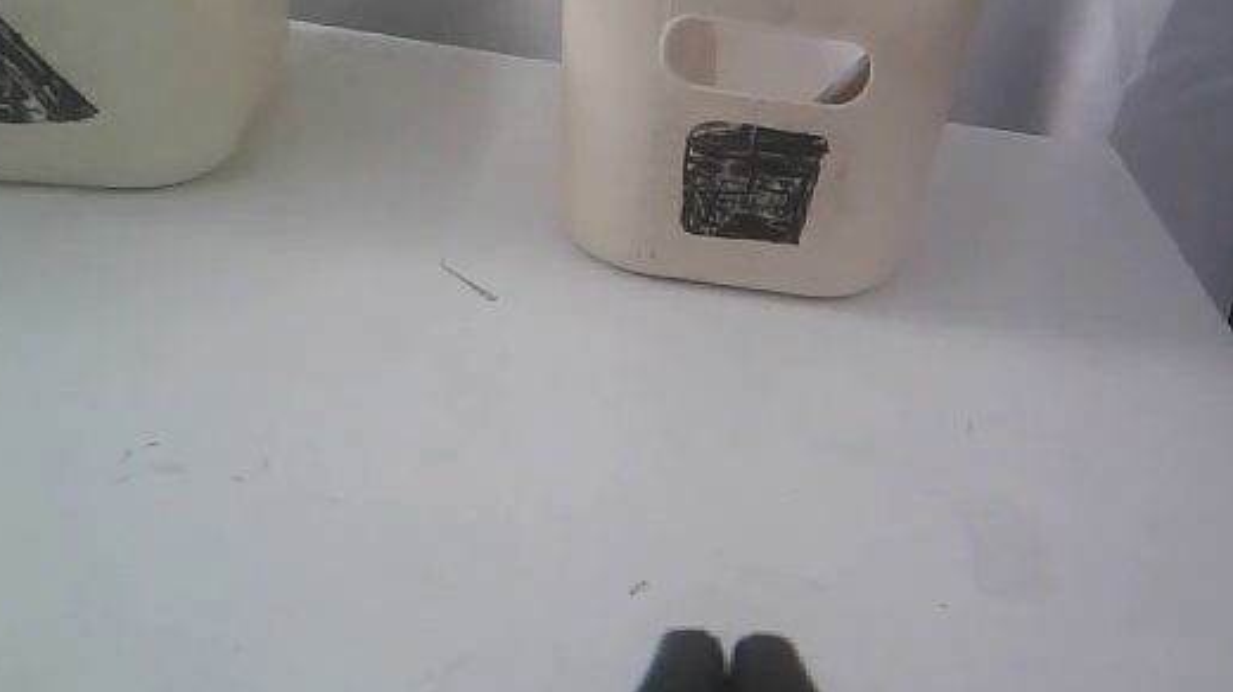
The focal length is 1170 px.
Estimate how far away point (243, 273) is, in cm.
48.5
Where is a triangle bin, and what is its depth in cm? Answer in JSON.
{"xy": [105, 46], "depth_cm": 47.3}
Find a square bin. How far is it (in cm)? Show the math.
Position in the image: (762, 143)
Edge pixels: (564, 51), (937, 144)
Apparent size = √((937 - 564)² + (144 - 51)²) = 384 px
Actual size ≈ 15.0 cm
Depth = focal length × actual size / apparent size = 1170 × 15.0 / 384 = 45.7 cm
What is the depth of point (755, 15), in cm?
40.6
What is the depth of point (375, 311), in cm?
47.4
